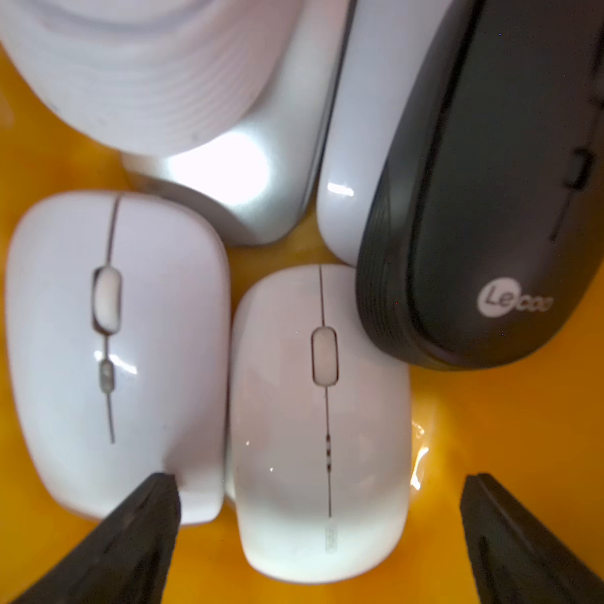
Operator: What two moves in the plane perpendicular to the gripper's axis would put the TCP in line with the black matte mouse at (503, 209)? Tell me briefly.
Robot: Shift it 3.6 centimetres to the right and 7.2 centimetres up.
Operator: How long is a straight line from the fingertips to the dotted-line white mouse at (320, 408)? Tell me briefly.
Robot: I'd put it at 2.2 centimetres.
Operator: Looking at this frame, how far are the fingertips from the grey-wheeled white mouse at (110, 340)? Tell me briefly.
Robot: Distance is 7.3 centimetres.
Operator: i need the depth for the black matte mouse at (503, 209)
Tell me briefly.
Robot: 7.2 centimetres.
